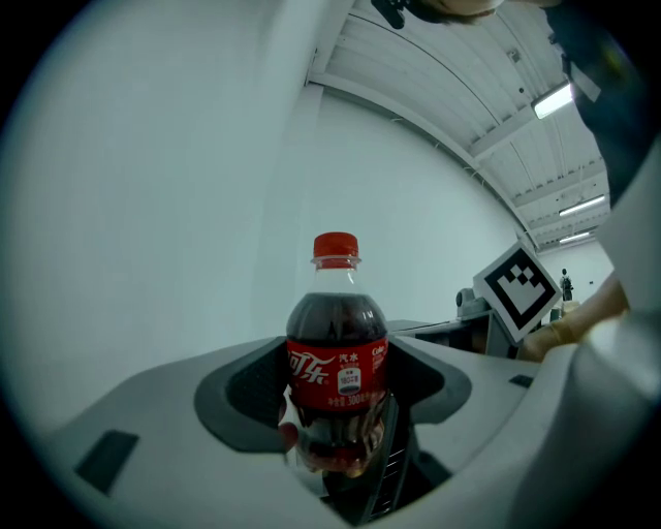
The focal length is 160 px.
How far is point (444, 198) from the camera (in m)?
1.08
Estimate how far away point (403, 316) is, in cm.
72.4
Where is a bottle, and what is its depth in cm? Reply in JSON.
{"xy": [336, 328], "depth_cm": 8.4}
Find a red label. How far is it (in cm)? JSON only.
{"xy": [332, 379], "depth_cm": 7.5}
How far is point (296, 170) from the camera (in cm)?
63.9
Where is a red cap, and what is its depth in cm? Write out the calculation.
Location: (336, 243)
Edges: (314, 245), (357, 244)
Apparent size = √((357 − 314)² + (245 − 244)²) = 43 px
Physical size ≈ 3.1 cm
Distance = focal length × physical size / apparent size = 160 × 3.1 / 43 = 11.5 cm
